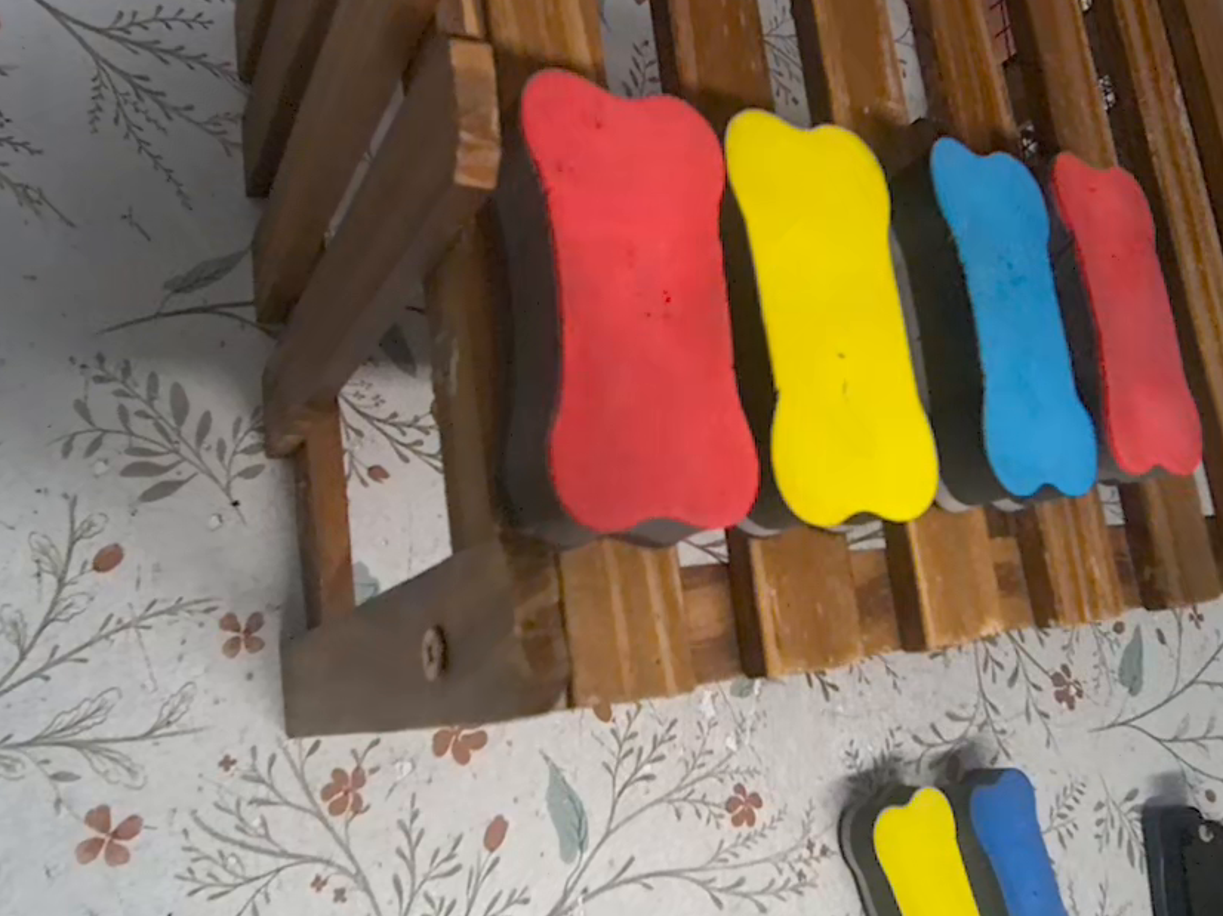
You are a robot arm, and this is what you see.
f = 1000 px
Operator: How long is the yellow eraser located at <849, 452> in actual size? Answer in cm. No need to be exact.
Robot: 7
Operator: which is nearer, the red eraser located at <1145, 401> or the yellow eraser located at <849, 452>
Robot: yellow eraser
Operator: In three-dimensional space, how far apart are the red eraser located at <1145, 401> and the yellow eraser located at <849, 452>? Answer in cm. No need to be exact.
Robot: 8
